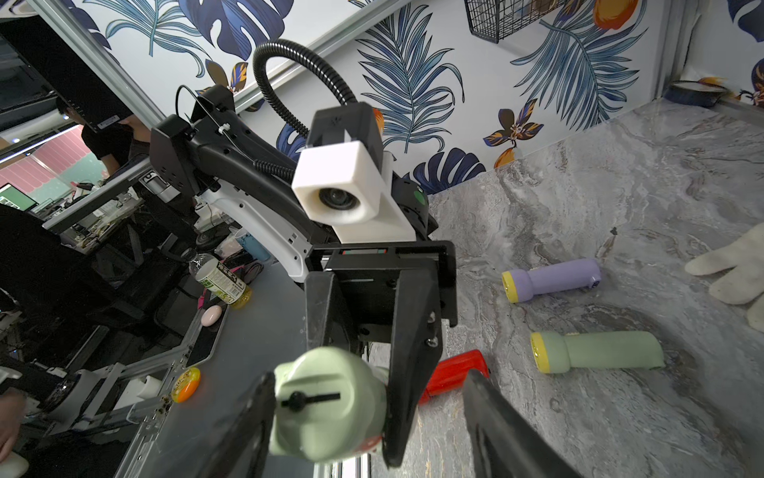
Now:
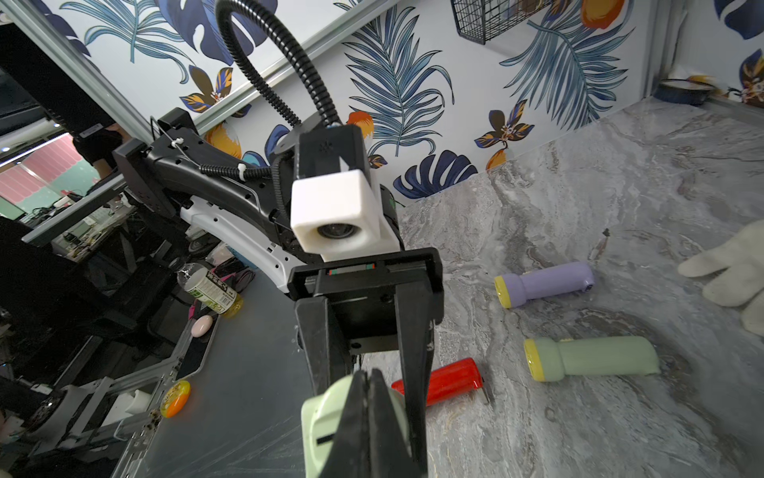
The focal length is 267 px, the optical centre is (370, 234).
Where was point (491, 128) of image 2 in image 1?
[500, 127]
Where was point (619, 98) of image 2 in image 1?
[630, 99]
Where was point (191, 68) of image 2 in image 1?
[207, 62]
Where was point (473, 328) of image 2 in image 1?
[480, 322]
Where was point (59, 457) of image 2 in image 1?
[73, 438]
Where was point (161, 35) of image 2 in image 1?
[180, 29]
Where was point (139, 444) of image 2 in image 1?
[151, 428]
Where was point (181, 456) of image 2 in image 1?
[192, 439]
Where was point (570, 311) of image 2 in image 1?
[576, 306]
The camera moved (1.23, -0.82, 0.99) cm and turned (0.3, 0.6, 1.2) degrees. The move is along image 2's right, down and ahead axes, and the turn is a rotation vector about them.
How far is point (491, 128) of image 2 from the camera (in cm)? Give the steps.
Same point in image 1: (500, 127)
Lens distortion: small
Without the rotation = (500, 127) rotated by (-0.3, -0.6, -1.2) degrees = (494, 126)
Parallax in x = 494 - 491 = 3 px, too small to triangulate
Depth ≈ 65.1 cm
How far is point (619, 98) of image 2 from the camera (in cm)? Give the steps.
Same point in image 1: (630, 99)
Lens distortion: small, but non-square pixels can throw off triangulation
Depth ≈ 61.8 cm
